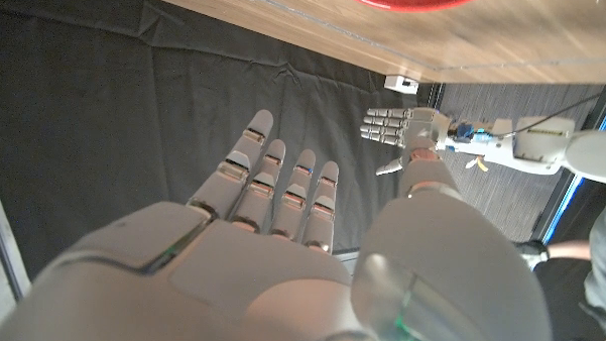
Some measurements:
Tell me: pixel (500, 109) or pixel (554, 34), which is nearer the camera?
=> Pixel (554, 34)
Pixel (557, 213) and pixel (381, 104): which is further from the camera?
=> Pixel (557, 213)
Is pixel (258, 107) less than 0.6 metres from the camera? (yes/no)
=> No
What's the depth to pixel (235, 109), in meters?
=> 0.781 metres
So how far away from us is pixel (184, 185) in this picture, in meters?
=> 0.786 metres
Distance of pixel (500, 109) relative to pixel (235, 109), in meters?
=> 1.970 metres
